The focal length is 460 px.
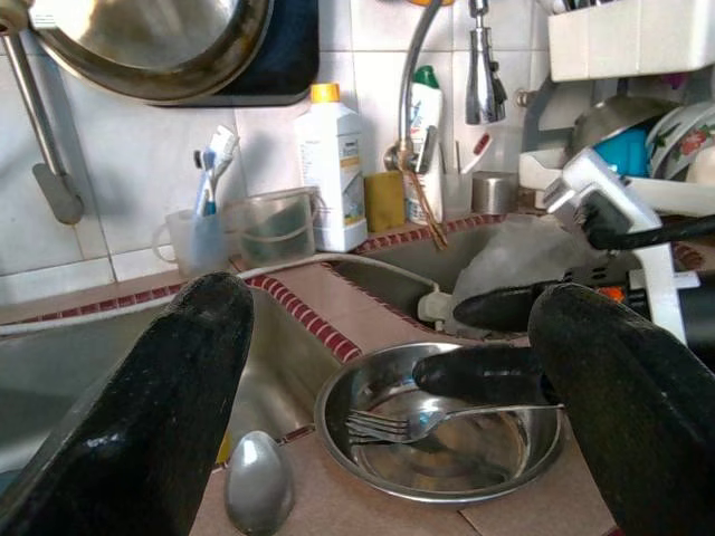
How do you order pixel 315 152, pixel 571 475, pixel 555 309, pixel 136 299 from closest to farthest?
pixel 555 309 < pixel 571 475 < pixel 136 299 < pixel 315 152

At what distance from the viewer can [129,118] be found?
554 millimetres

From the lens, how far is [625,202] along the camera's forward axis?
19.3 cm

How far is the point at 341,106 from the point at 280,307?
11.21 inches

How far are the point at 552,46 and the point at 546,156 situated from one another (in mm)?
192

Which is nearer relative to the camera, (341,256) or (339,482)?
(339,482)

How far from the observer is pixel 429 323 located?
2.387 ft

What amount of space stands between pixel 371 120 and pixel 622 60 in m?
0.365

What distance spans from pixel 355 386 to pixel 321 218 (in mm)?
352

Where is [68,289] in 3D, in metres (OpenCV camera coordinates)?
(-0.372, 0.031, 0.570)

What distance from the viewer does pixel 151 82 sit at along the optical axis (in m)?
0.504

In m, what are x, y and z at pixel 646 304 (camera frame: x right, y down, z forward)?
(0.128, 0.018, 0.199)

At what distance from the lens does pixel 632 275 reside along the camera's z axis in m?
0.214

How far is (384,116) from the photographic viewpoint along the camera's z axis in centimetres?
73.0

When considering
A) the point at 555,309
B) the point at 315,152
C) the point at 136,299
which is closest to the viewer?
the point at 555,309

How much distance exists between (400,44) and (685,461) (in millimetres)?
755

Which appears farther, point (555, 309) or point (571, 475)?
point (571, 475)

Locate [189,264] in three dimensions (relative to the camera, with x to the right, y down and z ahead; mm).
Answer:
(-221, -2, 580)

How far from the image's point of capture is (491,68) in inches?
22.01

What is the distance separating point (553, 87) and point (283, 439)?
0.786 m

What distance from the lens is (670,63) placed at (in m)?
0.573

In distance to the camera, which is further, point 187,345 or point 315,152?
point 315,152

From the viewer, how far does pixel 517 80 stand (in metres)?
0.848
